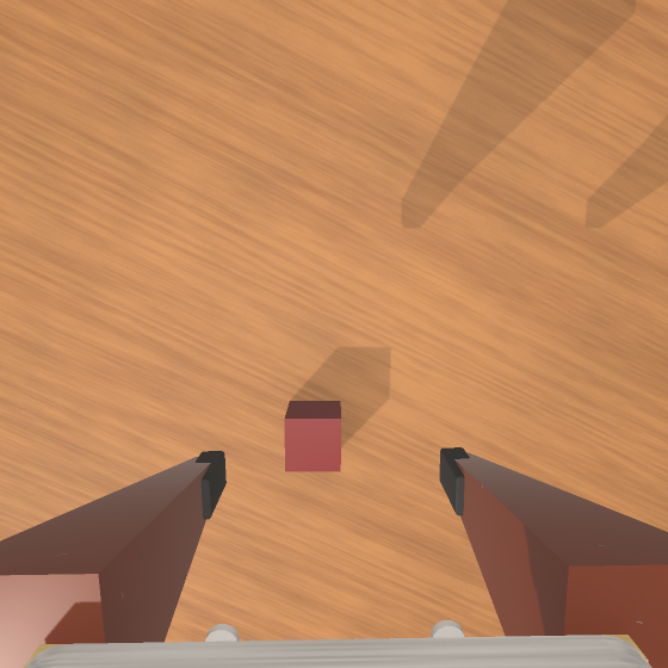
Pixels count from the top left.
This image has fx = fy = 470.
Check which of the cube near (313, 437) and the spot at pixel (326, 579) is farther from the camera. spot at pixel (326, 579)
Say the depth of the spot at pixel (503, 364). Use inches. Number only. 9.0
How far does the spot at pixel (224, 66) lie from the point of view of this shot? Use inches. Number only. 8.1
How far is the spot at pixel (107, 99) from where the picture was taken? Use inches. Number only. 8.2
